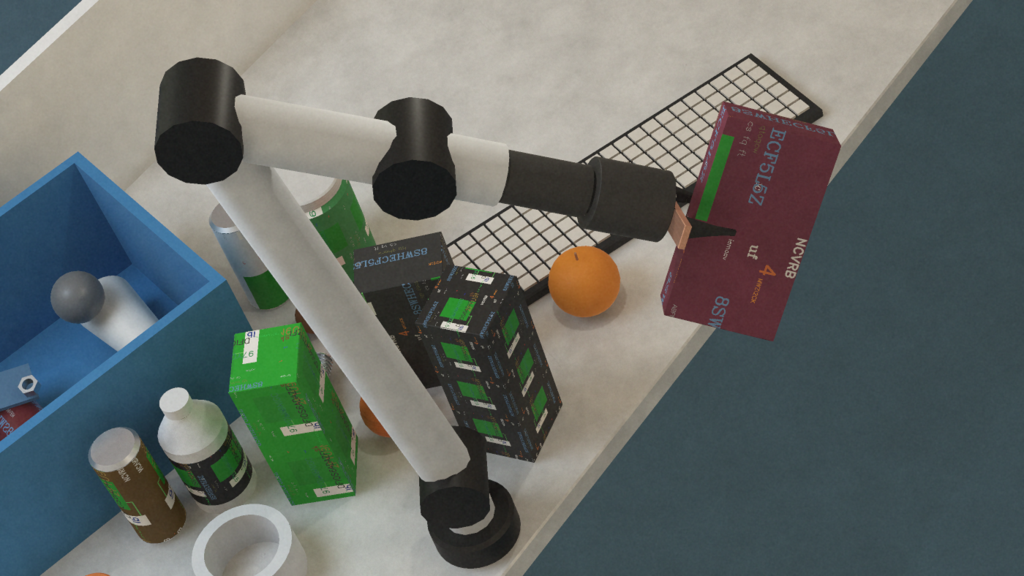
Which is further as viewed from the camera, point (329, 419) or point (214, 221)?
point (214, 221)

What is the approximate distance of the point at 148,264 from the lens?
216.6cm

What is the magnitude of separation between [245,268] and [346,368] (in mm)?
465

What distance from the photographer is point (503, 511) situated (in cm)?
185.2

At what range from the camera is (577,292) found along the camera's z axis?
198.6 centimetres

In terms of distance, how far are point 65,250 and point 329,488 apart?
46.0 centimetres

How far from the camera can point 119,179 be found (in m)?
2.324

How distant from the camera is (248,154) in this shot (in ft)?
4.819

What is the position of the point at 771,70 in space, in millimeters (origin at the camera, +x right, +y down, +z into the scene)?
(289, -243, 2188)

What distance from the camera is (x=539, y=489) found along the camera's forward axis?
1.903 meters

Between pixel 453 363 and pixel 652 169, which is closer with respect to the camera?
pixel 652 169

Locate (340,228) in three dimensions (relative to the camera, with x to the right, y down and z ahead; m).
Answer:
(-0.182, -0.063, 2.084)

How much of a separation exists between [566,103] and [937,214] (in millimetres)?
804

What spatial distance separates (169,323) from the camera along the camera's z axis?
6.329ft

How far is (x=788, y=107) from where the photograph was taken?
7.032 feet

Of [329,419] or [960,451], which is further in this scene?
[960,451]

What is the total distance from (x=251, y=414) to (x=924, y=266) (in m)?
1.248
